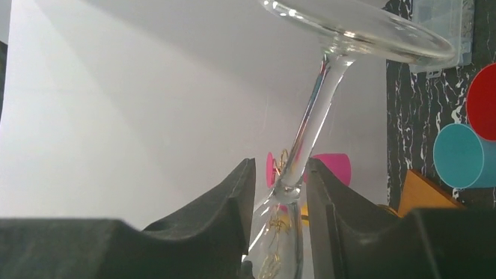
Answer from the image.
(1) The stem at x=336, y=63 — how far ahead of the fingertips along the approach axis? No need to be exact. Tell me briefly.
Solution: 2 cm along the approach axis.
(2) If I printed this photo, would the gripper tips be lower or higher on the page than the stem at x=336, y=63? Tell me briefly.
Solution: In the photo, the gripper tips appear lower than the stem at x=336, y=63.
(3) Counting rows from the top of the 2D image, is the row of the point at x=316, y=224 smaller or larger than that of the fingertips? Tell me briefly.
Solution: The row number is larger for the point at x=316, y=224.
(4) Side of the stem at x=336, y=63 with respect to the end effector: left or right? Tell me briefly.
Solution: Going by the photo, right.
